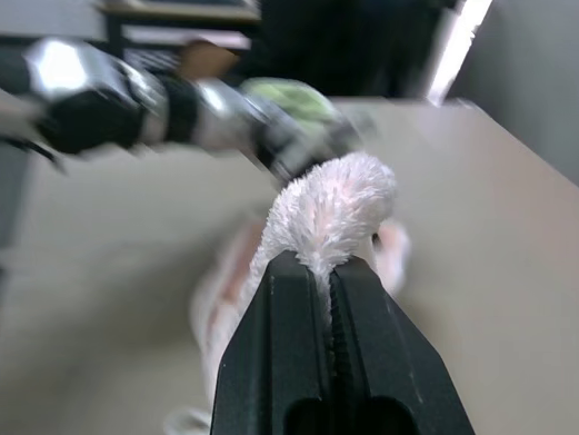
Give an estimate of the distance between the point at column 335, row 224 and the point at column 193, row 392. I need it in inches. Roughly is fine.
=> Approx. 11 in.
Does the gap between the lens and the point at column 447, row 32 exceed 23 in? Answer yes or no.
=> Yes.
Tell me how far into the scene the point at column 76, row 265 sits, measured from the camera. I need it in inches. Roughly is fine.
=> Approx. 15 in.
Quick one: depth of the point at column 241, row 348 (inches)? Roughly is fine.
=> Approx. 3 in.
